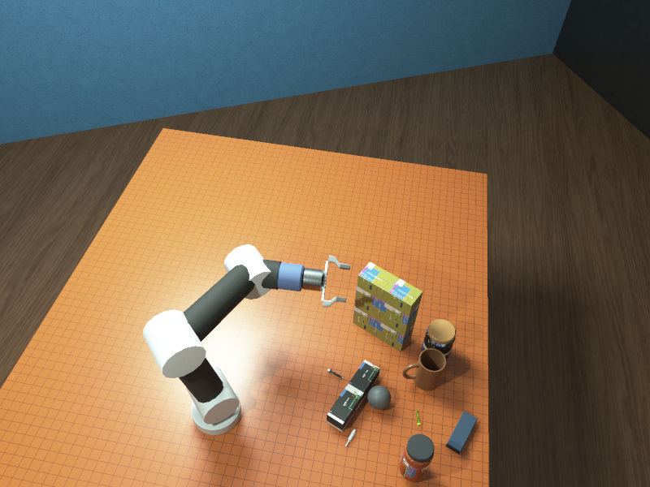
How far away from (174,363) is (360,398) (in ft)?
1.651

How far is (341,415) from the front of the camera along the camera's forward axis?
1.335 meters

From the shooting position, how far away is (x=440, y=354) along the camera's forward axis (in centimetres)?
139.6

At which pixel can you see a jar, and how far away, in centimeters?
(416, 458), 118.7 centimeters

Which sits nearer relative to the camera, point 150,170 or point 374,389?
point 374,389

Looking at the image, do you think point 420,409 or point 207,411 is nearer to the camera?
point 207,411

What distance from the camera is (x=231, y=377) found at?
1.438m

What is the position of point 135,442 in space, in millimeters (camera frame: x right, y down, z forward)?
(-440, 463, 1320)

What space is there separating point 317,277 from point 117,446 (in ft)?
1.983

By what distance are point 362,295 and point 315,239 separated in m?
0.367

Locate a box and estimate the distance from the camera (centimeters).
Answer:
[353,395], 136.9 centimeters

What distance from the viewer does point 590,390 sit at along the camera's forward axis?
233.2 cm

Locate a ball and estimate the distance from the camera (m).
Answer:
(379,397), 1.355 m

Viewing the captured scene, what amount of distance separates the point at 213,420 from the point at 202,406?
0.175 feet

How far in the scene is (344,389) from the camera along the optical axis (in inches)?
54.34

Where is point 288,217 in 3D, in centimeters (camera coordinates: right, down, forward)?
(-11.6, -8.5, 182.2)

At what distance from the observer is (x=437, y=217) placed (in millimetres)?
1839

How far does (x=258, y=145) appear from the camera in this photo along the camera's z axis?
2.059m

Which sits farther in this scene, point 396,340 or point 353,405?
point 396,340

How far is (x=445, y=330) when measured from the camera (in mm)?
1421
